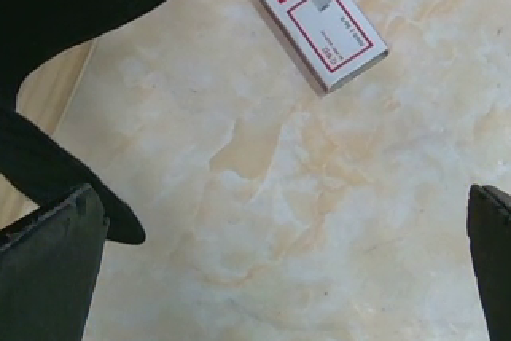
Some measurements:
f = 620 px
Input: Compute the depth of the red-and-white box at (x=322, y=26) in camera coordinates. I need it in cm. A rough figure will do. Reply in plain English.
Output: From the lens, the red-and-white box is about 33 centimeters away.
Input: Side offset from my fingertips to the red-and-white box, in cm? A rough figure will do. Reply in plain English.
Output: The sideways correction needed to align the end effector with the red-and-white box is 2 centimeters to the right.
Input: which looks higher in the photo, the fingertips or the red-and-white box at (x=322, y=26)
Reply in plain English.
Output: In the photo, the red-and-white box at (x=322, y=26) appears higher than the fingertips.
